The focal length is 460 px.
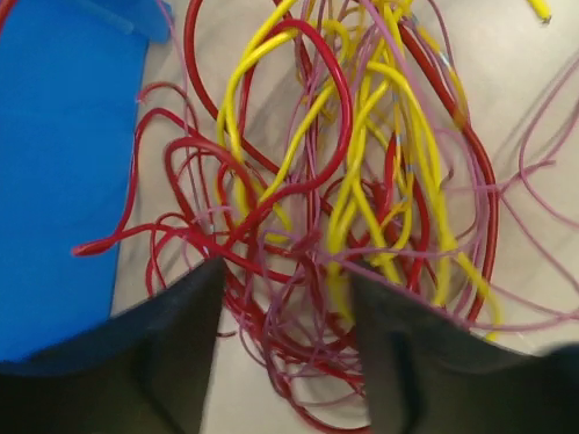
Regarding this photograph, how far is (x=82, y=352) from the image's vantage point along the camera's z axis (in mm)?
76

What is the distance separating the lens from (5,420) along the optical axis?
1.87 inches

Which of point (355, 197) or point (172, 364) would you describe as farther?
point (355, 197)

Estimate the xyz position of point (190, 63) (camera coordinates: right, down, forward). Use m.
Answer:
(-0.037, -0.057, 0.169)

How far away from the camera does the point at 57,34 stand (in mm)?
145

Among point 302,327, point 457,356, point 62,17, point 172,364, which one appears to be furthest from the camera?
point 302,327

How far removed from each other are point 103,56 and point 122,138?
3.6cm

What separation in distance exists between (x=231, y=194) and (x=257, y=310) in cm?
4.8

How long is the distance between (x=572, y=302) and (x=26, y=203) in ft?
0.62

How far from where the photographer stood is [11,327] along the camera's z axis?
0.510 ft

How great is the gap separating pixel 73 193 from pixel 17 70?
0.05 m

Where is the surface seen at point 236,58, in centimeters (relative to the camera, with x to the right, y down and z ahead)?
(-2.2, -6.4, 18.5)

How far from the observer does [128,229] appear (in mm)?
204

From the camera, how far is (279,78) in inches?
7.07

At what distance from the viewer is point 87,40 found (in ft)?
0.52

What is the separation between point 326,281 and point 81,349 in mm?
96

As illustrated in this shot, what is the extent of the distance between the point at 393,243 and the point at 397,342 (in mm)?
80

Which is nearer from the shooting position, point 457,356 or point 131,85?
point 457,356

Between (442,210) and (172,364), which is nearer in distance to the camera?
(172,364)

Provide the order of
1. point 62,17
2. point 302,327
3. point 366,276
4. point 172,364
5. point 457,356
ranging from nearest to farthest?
point 457,356 < point 172,364 < point 366,276 < point 62,17 < point 302,327

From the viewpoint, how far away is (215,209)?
7.22 inches

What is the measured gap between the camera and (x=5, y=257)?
5.79 inches

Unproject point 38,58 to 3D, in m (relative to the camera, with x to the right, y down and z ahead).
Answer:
(-0.077, -0.049, 0.141)
